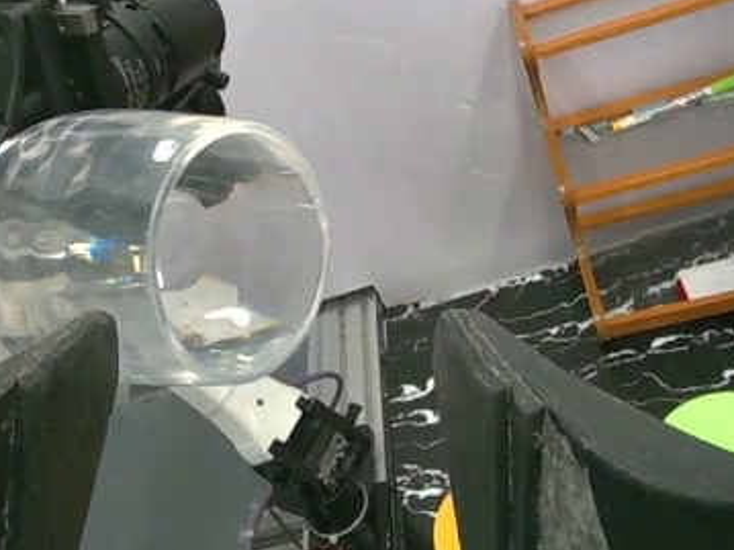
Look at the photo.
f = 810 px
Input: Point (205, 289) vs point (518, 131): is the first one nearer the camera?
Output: Yes.
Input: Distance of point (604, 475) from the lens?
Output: 8.0 centimetres.
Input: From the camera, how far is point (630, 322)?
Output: 79.8 centimetres.
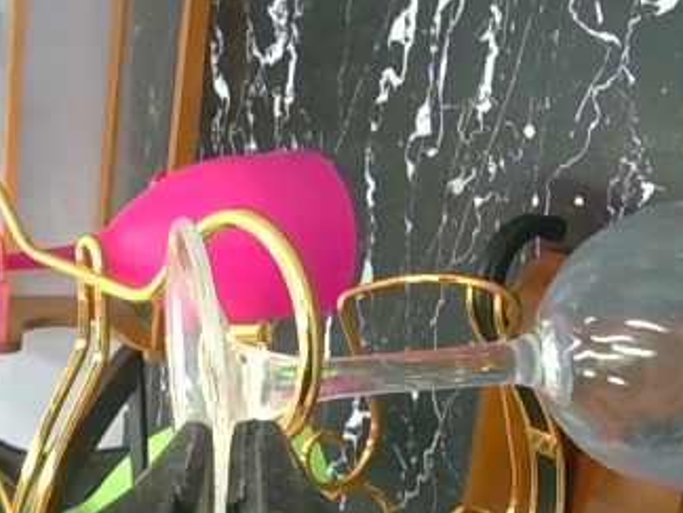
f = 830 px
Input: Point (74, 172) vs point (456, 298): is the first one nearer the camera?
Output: No.
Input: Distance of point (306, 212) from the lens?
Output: 37.4 centimetres.
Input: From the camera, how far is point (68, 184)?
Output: 83.8 centimetres.
